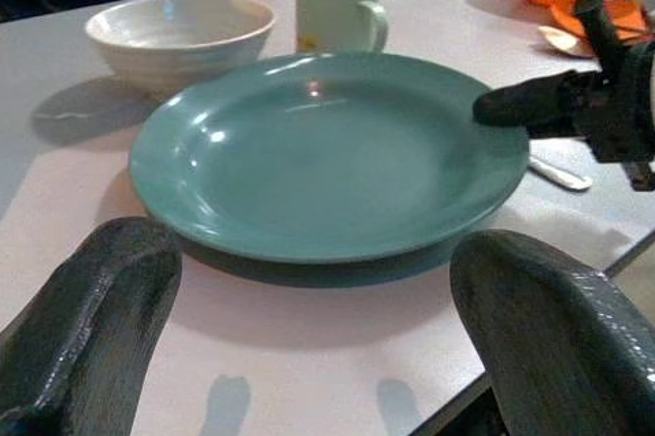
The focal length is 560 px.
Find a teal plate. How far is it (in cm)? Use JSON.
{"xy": [328, 156], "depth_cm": 35.3}
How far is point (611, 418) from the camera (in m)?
0.06
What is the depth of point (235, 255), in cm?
28.4
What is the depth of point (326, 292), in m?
0.27
